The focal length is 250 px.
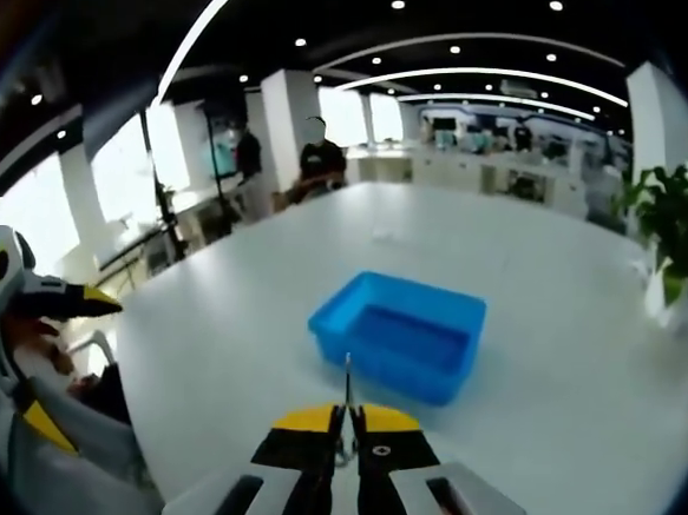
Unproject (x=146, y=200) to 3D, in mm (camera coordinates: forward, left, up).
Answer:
(620, 641, 204)

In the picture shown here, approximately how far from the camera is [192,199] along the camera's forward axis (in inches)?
85.49

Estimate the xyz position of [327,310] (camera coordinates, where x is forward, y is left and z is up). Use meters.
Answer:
(0.282, 0.019, -0.061)

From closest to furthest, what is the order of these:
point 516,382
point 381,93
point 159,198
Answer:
point 516,382 → point 159,198 → point 381,93

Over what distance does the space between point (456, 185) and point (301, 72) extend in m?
2.994

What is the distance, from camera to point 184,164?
3.305 metres

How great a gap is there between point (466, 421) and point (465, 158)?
8.727ft

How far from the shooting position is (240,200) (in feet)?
7.263

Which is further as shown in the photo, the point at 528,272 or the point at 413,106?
the point at 413,106

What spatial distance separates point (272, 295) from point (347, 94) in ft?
18.100

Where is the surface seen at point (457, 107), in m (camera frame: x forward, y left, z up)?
(4.422, -2.455, 3.387)

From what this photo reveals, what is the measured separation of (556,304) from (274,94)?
167.86 inches

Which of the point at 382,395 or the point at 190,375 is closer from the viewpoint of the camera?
the point at 382,395

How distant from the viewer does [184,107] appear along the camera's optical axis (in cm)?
299.2

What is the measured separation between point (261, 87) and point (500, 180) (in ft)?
13.862

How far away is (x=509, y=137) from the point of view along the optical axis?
12.659 ft

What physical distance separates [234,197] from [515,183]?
177.35 inches

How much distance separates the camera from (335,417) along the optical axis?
3.13 inches

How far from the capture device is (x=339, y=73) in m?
3.606

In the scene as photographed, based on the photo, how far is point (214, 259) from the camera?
602 mm

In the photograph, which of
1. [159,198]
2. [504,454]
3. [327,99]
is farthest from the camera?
[327,99]

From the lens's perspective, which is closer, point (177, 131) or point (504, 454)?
point (504, 454)

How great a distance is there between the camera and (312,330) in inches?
10.26
